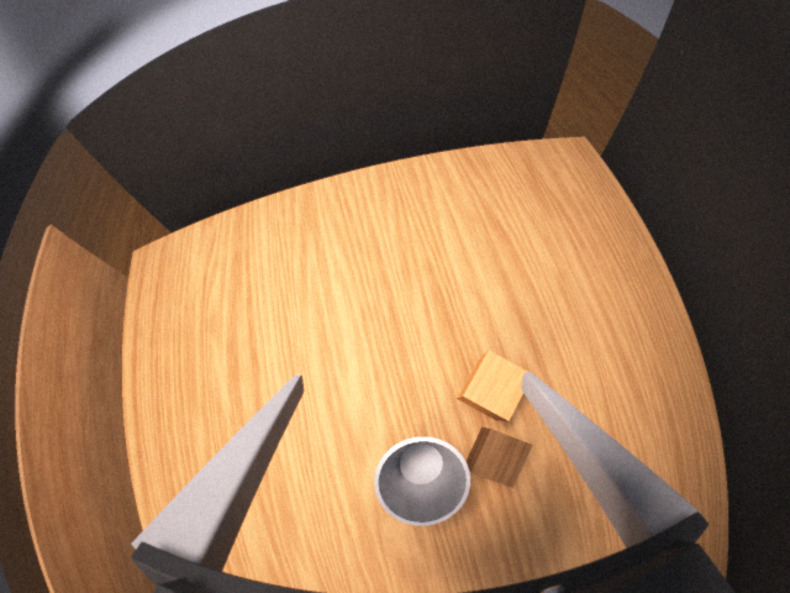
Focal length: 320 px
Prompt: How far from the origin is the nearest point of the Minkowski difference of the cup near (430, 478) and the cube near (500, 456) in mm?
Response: 14

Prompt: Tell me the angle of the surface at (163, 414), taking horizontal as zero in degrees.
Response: 0

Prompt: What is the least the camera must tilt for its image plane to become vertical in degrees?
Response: 68

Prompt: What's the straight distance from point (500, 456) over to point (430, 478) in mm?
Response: 78

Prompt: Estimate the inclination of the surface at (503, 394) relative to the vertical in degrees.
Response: 90

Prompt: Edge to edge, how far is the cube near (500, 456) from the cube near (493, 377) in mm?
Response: 12

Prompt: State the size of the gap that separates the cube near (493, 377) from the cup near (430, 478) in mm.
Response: 47

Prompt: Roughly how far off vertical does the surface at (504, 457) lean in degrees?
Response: 90

